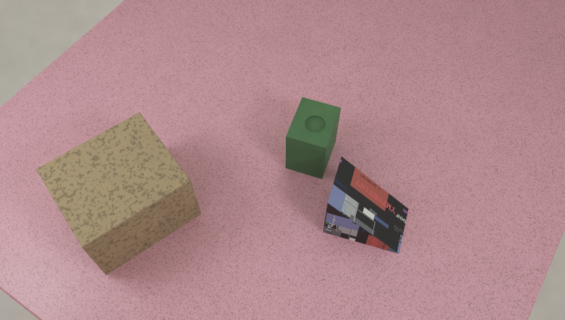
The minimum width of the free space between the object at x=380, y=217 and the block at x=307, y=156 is 0.8 in.
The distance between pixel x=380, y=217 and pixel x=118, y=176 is 11.7 in.
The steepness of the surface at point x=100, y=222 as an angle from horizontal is 0 degrees.
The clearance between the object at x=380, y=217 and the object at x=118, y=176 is 5.9 in.
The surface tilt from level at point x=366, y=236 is 90 degrees.
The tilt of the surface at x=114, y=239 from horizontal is 90 degrees.
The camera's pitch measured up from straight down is 31 degrees.
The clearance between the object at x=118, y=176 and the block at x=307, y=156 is 4.8 in.
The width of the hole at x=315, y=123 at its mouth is 1.0 in.
